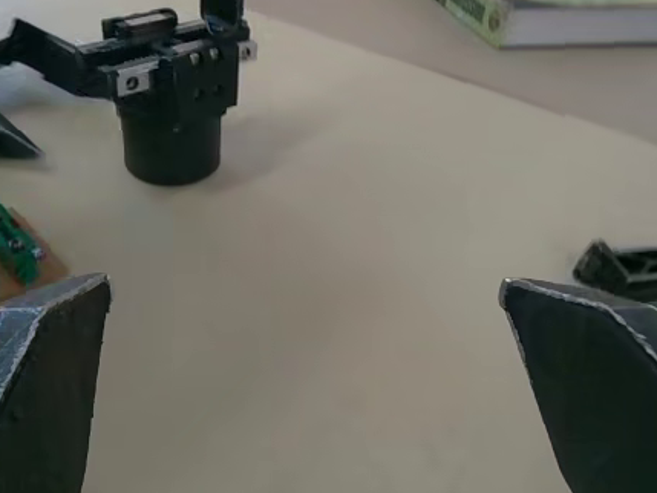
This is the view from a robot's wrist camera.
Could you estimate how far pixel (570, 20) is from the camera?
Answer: 47.5 centimetres
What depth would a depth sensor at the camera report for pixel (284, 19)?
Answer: 46.9 centimetres
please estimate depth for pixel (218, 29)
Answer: 26.3 centimetres
